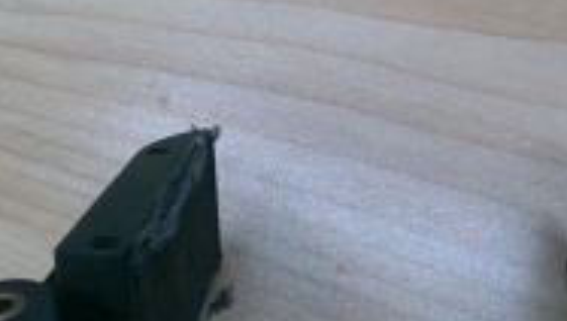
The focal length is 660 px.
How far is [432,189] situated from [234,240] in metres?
0.035

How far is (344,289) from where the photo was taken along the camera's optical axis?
0.348ft

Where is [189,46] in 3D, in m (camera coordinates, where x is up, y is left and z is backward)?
(0.022, 0.018, -0.132)

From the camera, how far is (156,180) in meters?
0.081

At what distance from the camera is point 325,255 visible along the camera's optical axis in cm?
10.9

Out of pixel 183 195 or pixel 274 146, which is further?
pixel 274 146

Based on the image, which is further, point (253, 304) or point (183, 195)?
point (253, 304)

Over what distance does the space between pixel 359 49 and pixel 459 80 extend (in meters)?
0.020

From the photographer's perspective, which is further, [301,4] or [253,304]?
[301,4]

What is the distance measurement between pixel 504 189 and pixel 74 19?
91mm

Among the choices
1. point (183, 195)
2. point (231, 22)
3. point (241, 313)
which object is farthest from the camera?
point (231, 22)

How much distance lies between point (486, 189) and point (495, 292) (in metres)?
0.018

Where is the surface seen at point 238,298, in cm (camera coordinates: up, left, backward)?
(-2.2, 0.7, -10.7)

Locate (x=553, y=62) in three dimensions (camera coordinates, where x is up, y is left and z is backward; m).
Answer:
(0.019, -0.053, -0.124)

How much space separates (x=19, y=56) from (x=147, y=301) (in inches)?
3.24

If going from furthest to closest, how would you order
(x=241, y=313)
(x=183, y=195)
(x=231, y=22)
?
(x=231, y=22) → (x=241, y=313) → (x=183, y=195)

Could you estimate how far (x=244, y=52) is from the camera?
0.130m

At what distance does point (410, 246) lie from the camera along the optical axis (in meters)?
0.109

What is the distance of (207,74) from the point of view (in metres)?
0.128

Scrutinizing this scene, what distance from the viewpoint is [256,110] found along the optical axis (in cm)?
12.4

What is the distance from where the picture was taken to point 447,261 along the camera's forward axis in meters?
0.107

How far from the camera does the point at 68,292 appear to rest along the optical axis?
0.224 feet

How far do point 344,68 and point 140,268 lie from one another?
71 millimetres
